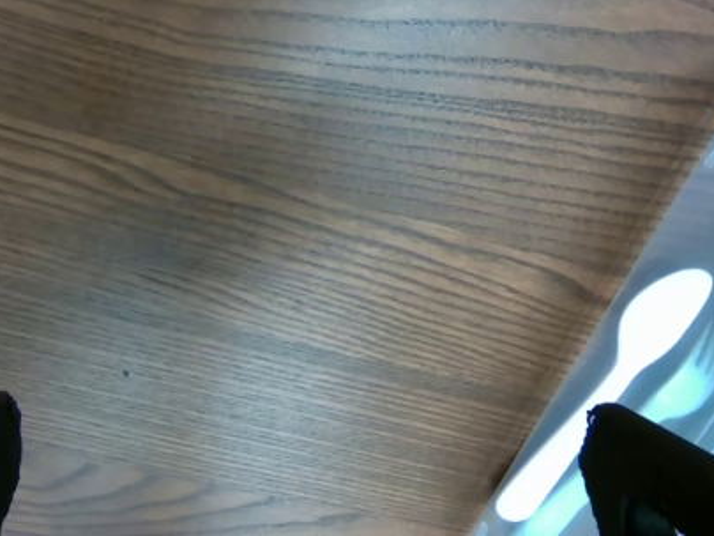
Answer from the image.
If the end effector travels 0.23 m straight along where it's pointed, does it stop short of the fork?

nope

How long is a straight line from the fingertips to the white spoon at (663,308)?

roughly 0.242 m

Determine if the fork is positioned left of the end effector.

nope

